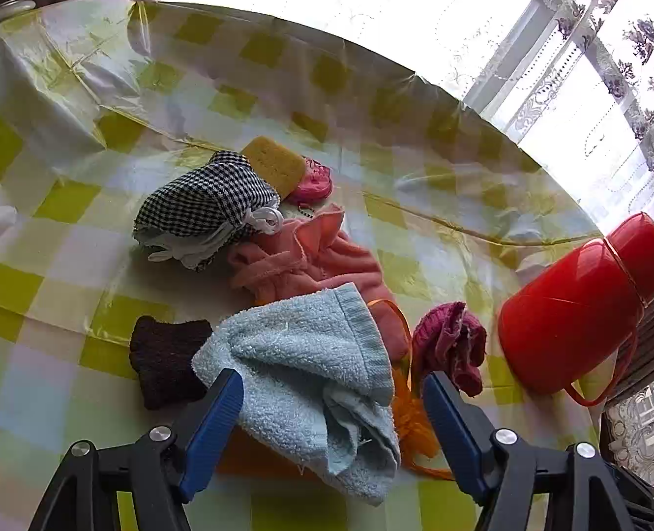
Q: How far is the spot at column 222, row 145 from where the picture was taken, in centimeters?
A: 32.4
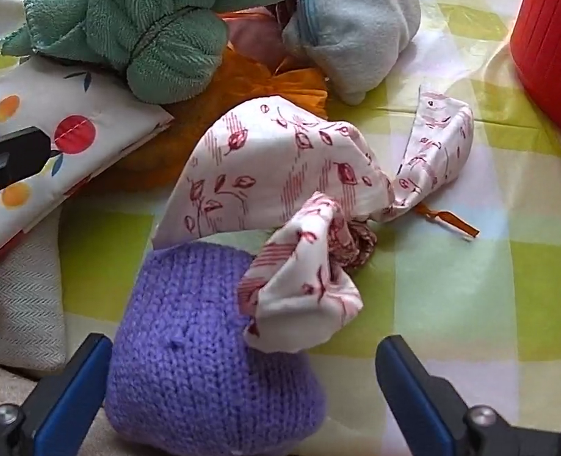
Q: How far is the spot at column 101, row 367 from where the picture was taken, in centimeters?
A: 9.3
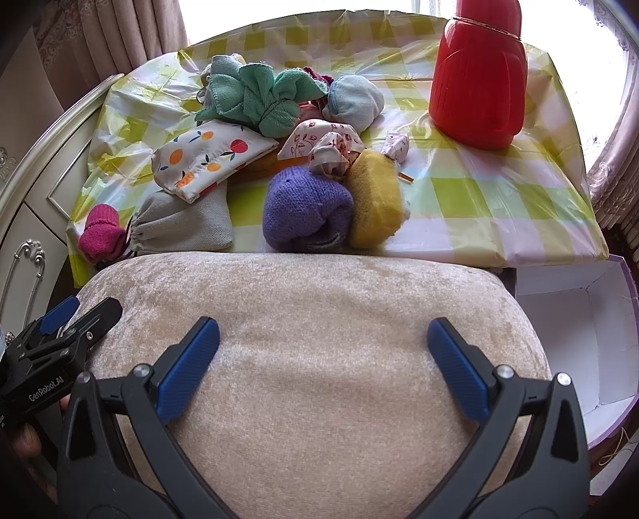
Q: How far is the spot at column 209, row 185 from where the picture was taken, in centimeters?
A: 20.2
